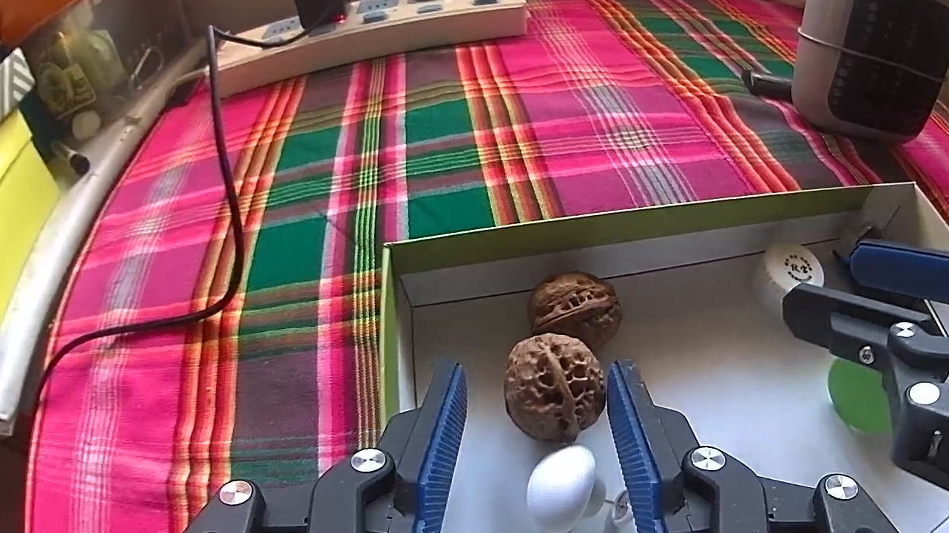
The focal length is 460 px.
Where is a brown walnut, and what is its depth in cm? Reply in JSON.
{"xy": [553, 389], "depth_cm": 11.5}
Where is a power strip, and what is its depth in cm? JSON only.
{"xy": [384, 25], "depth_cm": 27.9}
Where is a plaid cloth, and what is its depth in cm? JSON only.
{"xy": [618, 102], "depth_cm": 24.8}
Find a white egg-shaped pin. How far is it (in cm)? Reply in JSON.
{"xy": [565, 489], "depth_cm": 10.1}
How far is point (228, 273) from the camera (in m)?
0.170
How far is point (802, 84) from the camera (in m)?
0.230
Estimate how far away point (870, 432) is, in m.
0.126
